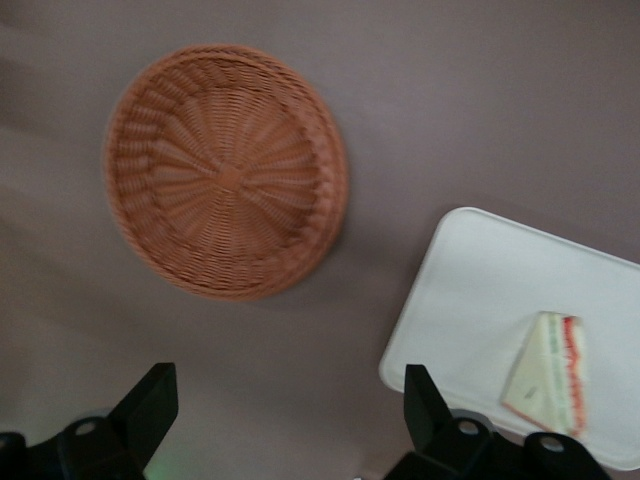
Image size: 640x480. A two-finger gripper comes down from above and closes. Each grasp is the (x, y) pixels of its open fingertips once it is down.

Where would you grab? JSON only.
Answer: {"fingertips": [[555, 392], [592, 395]]}

